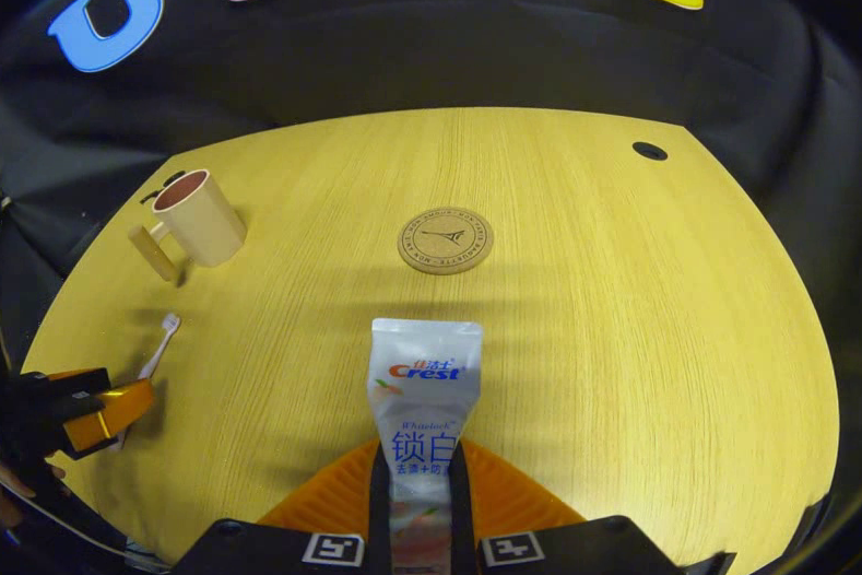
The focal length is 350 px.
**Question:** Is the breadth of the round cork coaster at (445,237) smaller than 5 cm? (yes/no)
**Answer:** no

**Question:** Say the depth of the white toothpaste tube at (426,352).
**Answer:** 13.3 cm

